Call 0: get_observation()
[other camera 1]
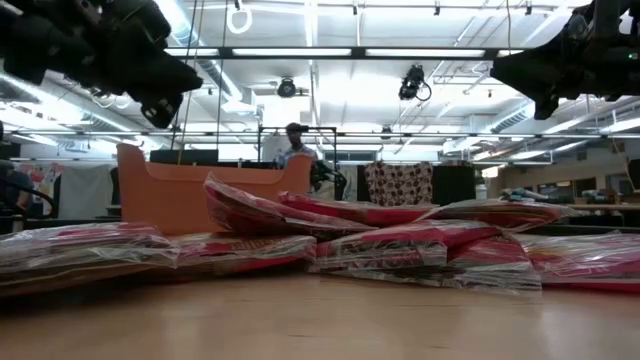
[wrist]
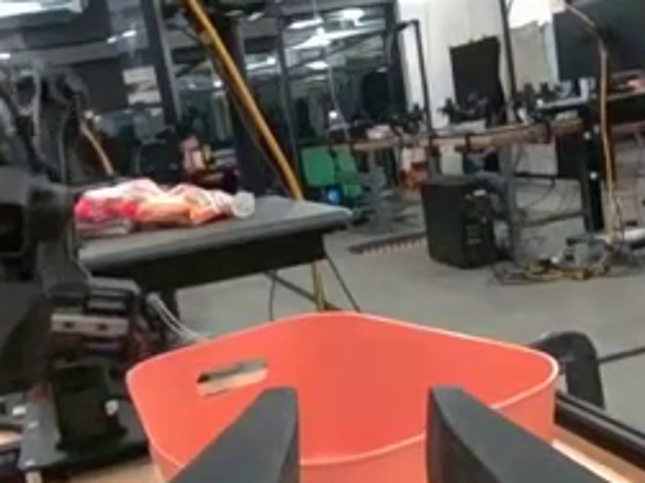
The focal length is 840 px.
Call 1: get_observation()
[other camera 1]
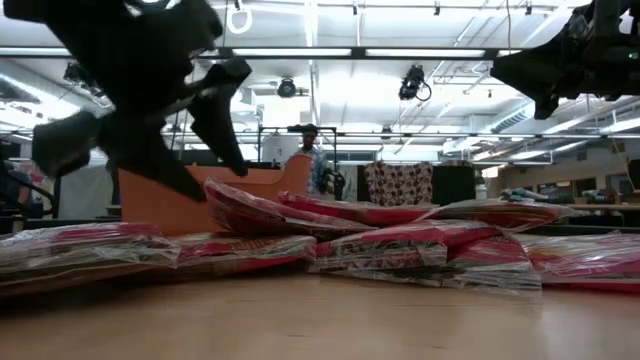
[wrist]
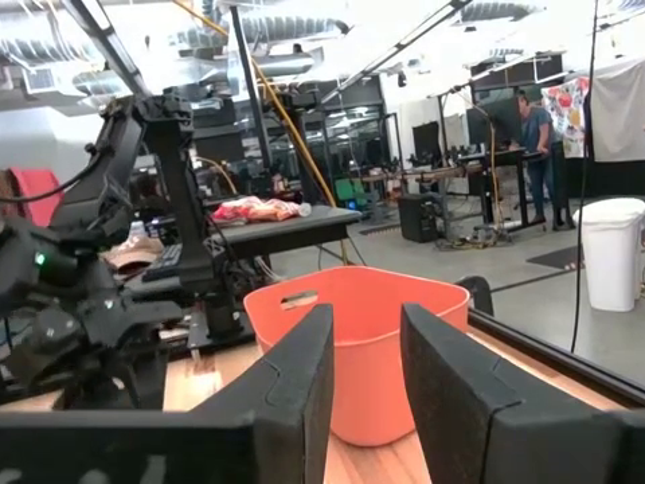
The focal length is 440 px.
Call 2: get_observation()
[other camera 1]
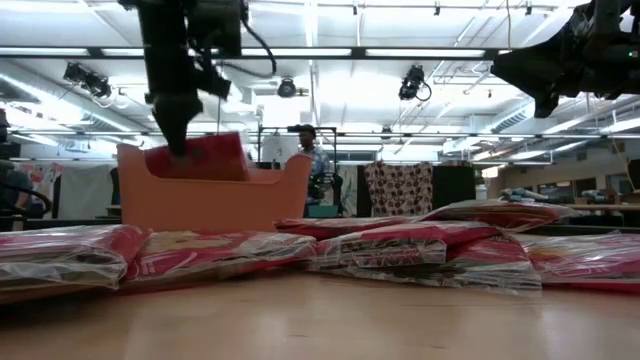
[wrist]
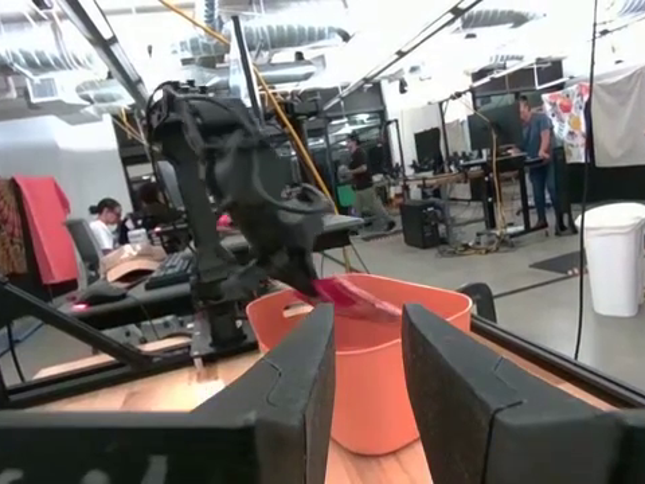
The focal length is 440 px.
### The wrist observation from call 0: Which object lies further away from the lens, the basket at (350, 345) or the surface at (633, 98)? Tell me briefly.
The surface at (633, 98), it's more distant.

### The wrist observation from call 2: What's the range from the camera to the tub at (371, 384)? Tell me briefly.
Maybe 0.40 m.

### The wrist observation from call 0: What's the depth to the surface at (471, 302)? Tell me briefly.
Around 4.12 m.

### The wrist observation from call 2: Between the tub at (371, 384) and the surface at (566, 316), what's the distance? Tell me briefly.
My estimate is 2.52 m.

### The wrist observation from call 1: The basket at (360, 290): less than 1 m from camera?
yep

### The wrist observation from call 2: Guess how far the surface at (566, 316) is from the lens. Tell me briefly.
It's roughly 2.48 m from the lens.

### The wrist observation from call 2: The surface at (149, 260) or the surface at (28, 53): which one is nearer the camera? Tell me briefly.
The surface at (149, 260) is nearer the lens.

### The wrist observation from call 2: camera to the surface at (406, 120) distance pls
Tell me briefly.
Estimated at 5.48 m.

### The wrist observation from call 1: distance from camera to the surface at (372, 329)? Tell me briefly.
Maybe 0.64 m.

